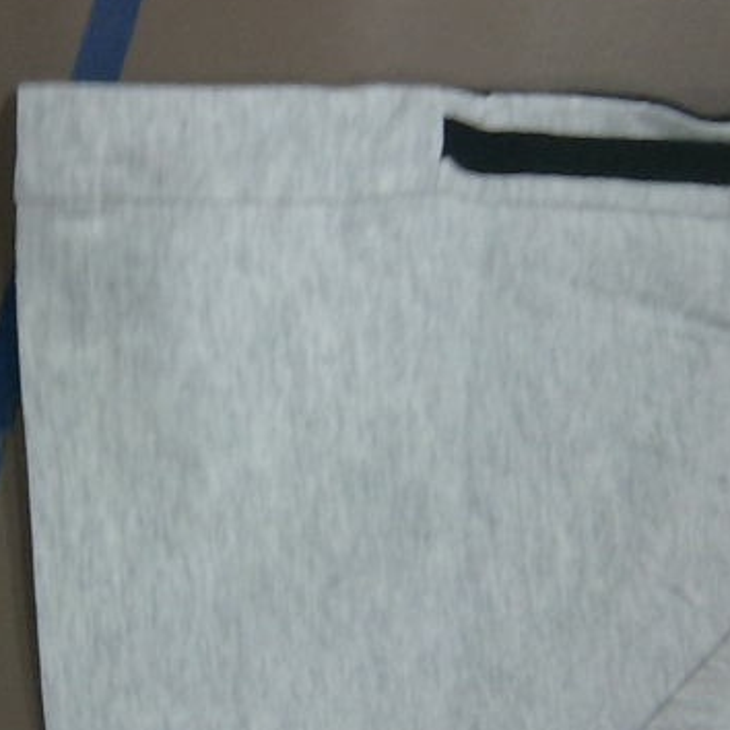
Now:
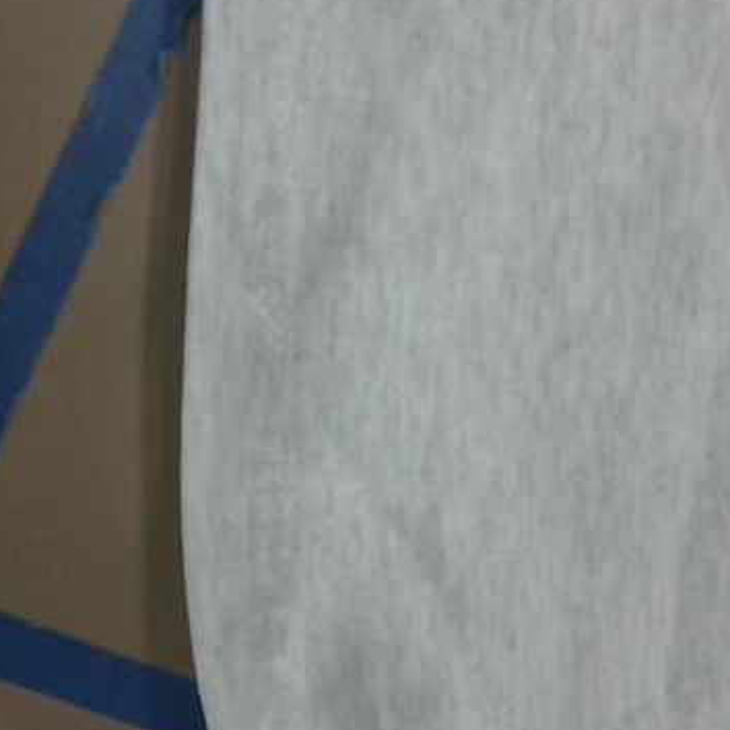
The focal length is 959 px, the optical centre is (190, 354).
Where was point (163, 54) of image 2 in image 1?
[0, 433]
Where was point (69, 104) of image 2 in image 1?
out of view
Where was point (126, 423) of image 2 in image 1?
[6, 702]
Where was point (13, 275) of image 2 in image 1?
out of view
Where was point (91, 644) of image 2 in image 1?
out of view
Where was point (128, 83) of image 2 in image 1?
out of view
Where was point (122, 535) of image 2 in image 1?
out of view
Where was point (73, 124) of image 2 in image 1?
out of view
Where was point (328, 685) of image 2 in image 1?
out of view
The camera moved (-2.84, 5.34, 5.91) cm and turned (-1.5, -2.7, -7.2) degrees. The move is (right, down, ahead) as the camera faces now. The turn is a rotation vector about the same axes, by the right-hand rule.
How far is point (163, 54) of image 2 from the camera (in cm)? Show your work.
Match in image 1: (0, 433)
Lens distortion: small
With the camera's turn undone = (0, 433) rotated by (1.5, 2.7, 7.2) degrees = (40, 386)
Disparity in y = 386 - 54 = 332 px
Pixels from centre = 386 - 354 = 32 px
Depth = (focal length * move down - pixels from centre * move ahead) / disparity = (959 * 5.34 - 32 * 5.91) / 332 = (5121.06 - 189.12) / 332 = 4931.94 / 332 = 14.9 cm
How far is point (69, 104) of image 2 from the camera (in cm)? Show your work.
Match in image 1: out of view, so can't triangulate
Estimated depth ~ 14.7 cm
